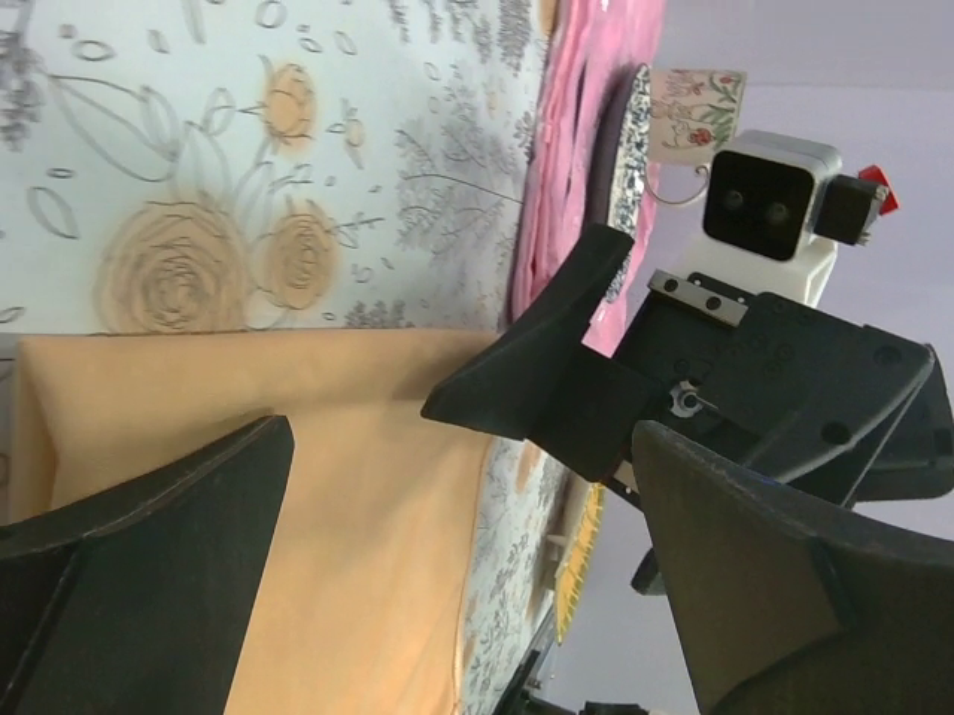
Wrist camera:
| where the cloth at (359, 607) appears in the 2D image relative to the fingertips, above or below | Below. |
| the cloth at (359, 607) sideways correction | 1.5 inches left. |
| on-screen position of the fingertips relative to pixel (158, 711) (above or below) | Above. |
